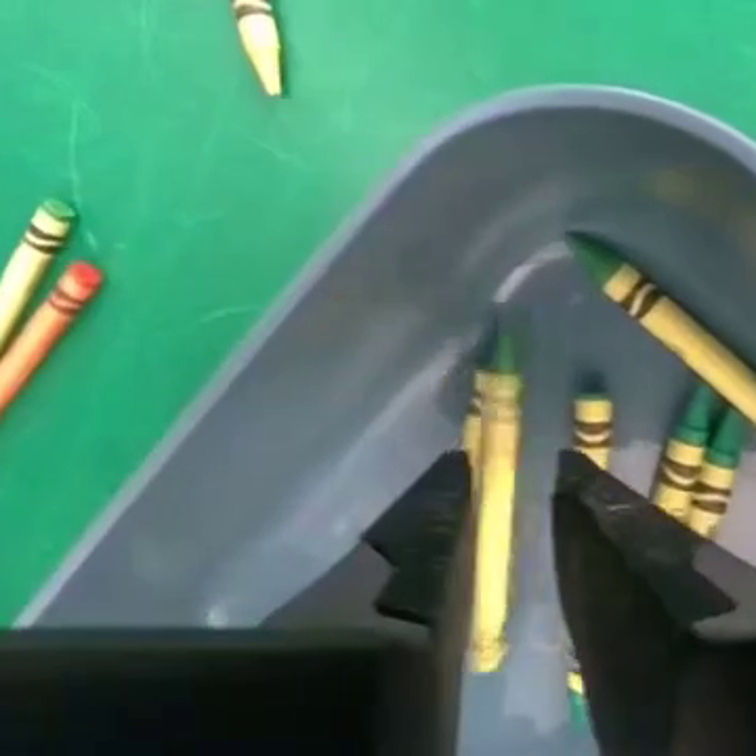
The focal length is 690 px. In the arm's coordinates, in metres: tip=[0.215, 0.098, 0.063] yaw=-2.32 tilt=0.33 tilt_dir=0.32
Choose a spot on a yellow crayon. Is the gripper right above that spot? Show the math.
Yellow crayon: at (620, 280)
Where the gripper would land: (573, 402)
Error right in the picture ≈ 0.010 m
Error up in the picture ≈ 0.029 m
Picture right, in the arm's axes = (cos(yaw), sin(yaw)) = (cos(-2.32), sin(-2.32)) = (-0.681, -0.732)
Picture up, in the arm's axes = (-sin(yaw), cos(yaw)) = (0.732, -0.681)
Move = error right × picture right + error up × picture up = 0.010 × (-0.681, -0.732) + 0.029 × (0.732, -0.681) = (0.014, -0.027) m
Goal = tip + move = (0.215, 0.098) + (0.014, -0.027) = (0.229, 0.071) m
Distance to move = √(0.014² + (-0.027)²) = 0.030 m
Lined up (within 0.02 m)? 0.030 ≥ 0.02, so no
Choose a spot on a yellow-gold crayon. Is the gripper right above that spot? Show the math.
Yellow-gold crayon: at (502, 387)
Where the gripper would land: (573, 402)
Error right in the picture ≈ -0.015 m
Error up in the picture ≈ 0.005 m
Picture right, in the arm's axes = (cos(yaw), sin(yaw)) = (cos(-2.32), sin(-2.32)) = (-0.681, -0.732)
Picture up, in the arm's axes = (-sin(yaw), cos(yaw)) = (0.732, -0.681)
Move = error right × picture right + error up × picture up = -0.015 × (-0.681, -0.732) + 0.005 × (0.732, -0.681) = (0.014, 0.008) m
Goal = tip + move = (0.215, 0.098) + (0.014, 0.008) = (0.229, 0.106) m
Distance to move = √(0.014² + 0.008²) = 0.016 m
Lined up (within 0.02 m)? 0.016 < 0.02, so yes
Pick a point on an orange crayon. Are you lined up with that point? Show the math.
Orange crayon: at (82, 276)
Where the gripper would land: (573, 402)
Error right in the picture ≈ -0.138 m
Error up in the picture ≈ 0.028 m
Picture right, in the arm's axes = (cos(yaw), sin(yaw)) = (cos(-2.32), sin(-2.32)) = (-0.681, -0.732)
Picture up, in the arm's axes = (-sin(yaw), cos(yaw)) = (0.732, -0.681)
Move = error right × picture right + error up × picture up = -0.138 × (-0.681, -0.732) + 0.028 × (0.732, -0.681) = (0.114, 0.082) m
Goal = tip + move = (0.215, 0.098) + (0.114, 0.082) = (0.329, 0.180) m
Distance to move = √(0.114² + 0.082²) = 0.140 m
Lined up (within 0.02 m)? 0.140 ≥ 0.02, so no
